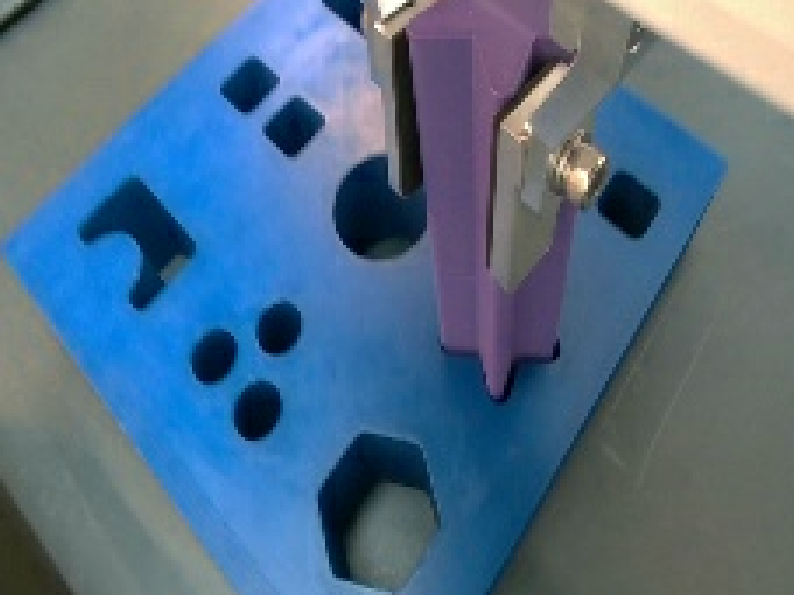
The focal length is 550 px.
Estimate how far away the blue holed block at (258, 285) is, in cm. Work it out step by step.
Actual size: about 23.0 cm
Opposite edges: (74, 175), (557, 464)
Size in pixels = sqrt((557 - 74)^2 + (464 - 175)^2) = 563 px
Depth = focal length * actual size / size in pixels = 550 * 23.0 / 563 = 22.5 cm
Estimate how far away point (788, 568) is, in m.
0.224
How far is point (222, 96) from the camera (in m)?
0.260
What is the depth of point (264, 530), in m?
0.188
